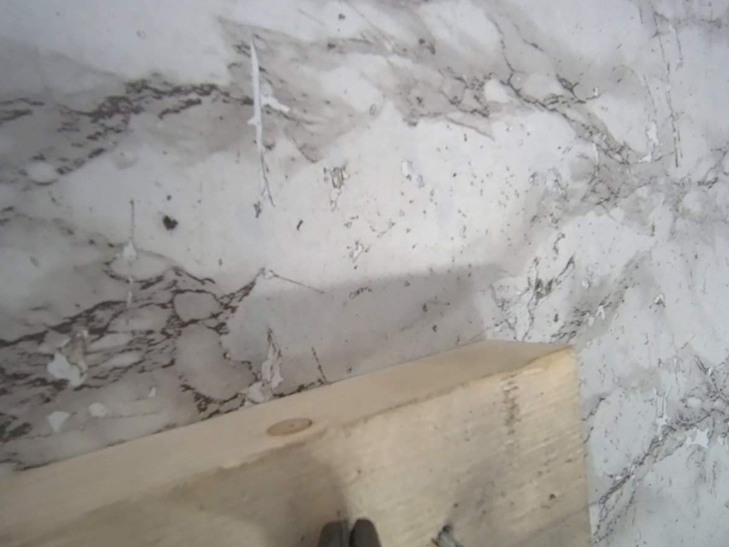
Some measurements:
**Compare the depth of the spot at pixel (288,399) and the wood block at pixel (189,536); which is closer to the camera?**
The wood block at pixel (189,536) is the nearer one.

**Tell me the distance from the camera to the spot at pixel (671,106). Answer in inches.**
It's about 8.7 inches away.

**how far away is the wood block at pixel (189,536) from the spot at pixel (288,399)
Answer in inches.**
Around 1.7 inches, point to point.

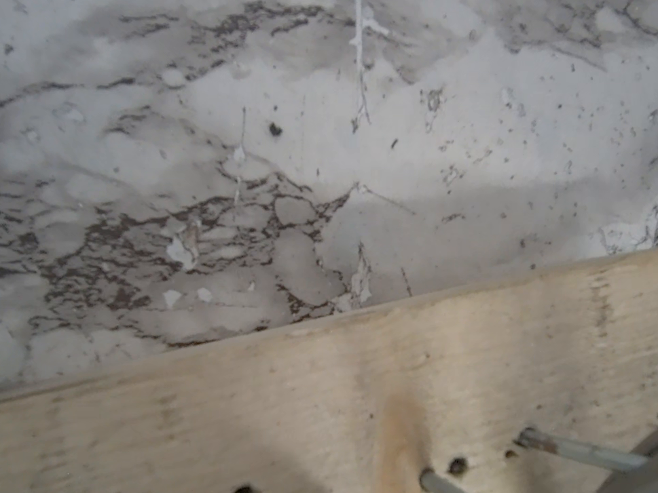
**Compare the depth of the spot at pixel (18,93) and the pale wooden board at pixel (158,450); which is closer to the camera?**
The pale wooden board at pixel (158,450) is the nearer one.

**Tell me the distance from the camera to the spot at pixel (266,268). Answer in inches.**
It's about 5.3 inches away.

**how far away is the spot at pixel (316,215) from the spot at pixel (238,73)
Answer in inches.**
Around 1.8 inches, point to point.

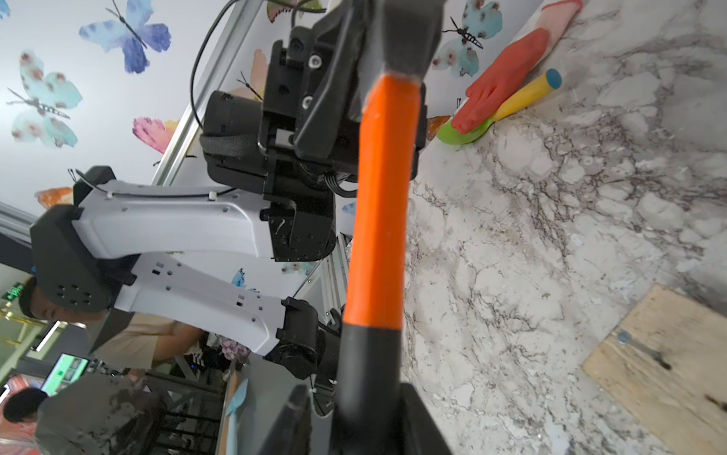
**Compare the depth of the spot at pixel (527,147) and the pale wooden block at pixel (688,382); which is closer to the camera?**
The pale wooden block at pixel (688,382) is the nearer one.

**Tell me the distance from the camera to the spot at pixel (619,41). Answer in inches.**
It's about 15.4 inches away.

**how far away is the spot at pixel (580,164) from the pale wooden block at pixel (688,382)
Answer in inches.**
Around 8.8 inches, point to point.

